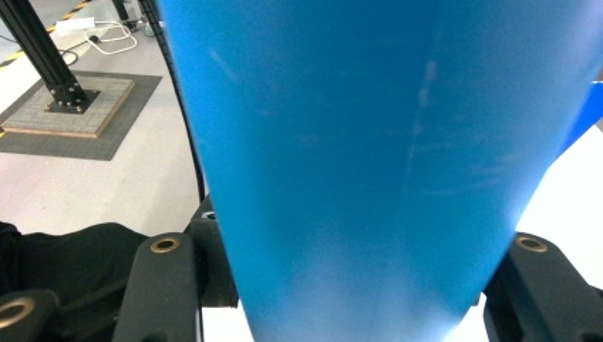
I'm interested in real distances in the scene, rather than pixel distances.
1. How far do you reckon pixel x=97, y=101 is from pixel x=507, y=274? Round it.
Approx. 7 ft.
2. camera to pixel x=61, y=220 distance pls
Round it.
Approx. 4 ft.
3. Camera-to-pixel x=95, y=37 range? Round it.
Approx. 8 ft.
